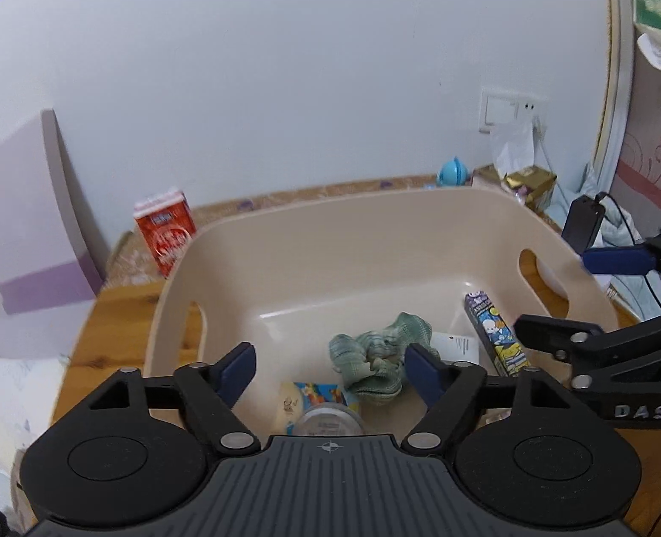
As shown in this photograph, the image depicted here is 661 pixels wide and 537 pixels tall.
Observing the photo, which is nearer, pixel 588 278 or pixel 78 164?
pixel 588 278

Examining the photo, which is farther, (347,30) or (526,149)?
(526,149)

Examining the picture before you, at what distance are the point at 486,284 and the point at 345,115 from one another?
1.141 ft

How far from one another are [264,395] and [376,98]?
1.513ft

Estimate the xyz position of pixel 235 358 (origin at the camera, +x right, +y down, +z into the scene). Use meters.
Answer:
(-0.038, 0.036, 0.121)

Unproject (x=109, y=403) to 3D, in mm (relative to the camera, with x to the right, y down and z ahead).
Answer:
(-67, 40, 72)

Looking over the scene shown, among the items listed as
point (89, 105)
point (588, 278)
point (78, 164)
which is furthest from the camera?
point (78, 164)

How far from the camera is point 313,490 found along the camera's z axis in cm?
4.6

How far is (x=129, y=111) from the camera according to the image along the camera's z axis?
40.5cm

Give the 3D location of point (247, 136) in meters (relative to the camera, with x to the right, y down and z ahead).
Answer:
(-0.136, -0.217, 0.479)

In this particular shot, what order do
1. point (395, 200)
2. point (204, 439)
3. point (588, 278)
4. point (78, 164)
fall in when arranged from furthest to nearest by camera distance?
point (78, 164), point (395, 200), point (588, 278), point (204, 439)

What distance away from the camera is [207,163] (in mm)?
495

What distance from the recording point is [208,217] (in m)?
0.51

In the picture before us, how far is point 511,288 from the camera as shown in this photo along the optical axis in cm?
27.4

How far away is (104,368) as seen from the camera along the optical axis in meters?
0.28

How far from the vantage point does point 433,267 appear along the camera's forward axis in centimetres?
32.1

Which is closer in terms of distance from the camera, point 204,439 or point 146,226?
point 204,439

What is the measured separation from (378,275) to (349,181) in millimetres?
287

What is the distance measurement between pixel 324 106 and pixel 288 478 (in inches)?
20.19

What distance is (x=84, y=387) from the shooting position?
0.26m

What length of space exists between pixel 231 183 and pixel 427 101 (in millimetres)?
372

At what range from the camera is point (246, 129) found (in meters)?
0.47

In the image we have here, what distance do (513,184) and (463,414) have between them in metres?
0.43
